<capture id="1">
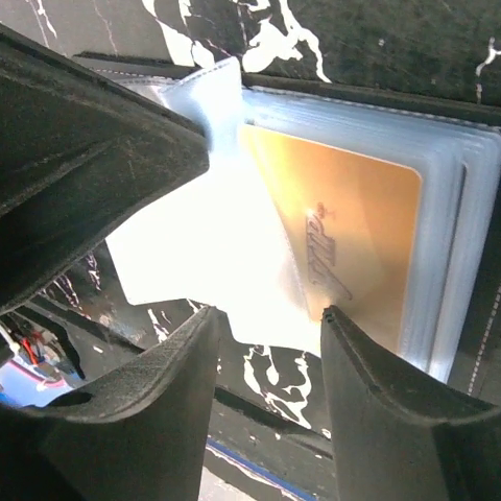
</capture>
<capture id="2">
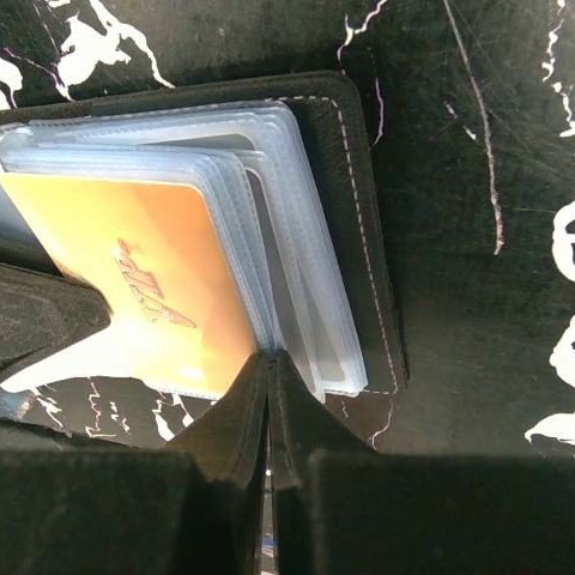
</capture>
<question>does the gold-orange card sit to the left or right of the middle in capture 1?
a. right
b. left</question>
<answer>a</answer>
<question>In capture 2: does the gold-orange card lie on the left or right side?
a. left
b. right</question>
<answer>a</answer>
